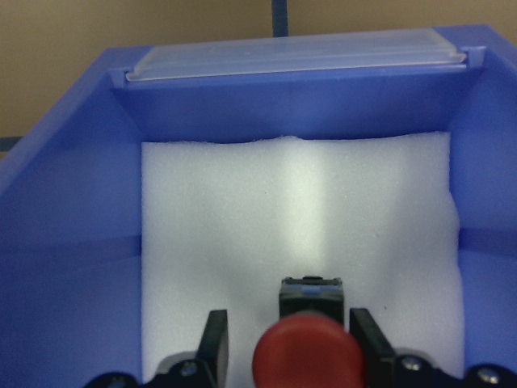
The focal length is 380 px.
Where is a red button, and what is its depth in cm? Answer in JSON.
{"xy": [305, 351], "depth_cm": 13.6}
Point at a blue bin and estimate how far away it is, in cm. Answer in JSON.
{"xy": [70, 181], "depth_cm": 15.0}
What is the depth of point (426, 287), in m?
0.198
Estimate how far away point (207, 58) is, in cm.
18.4
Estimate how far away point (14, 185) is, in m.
0.120
